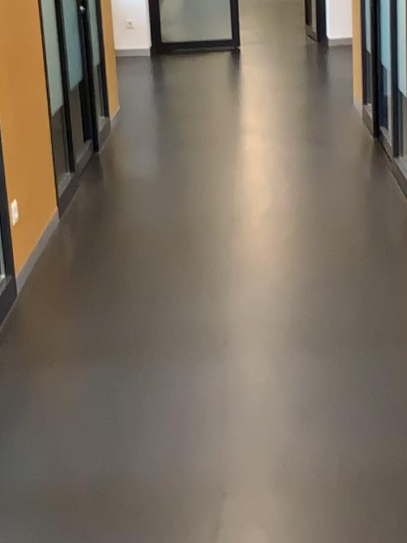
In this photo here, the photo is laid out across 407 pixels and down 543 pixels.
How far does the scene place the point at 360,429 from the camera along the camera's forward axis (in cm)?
323

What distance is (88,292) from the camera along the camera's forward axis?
4.48m

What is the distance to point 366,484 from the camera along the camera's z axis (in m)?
2.95

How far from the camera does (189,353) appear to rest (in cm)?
383

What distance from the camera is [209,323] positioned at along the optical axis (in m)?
4.07
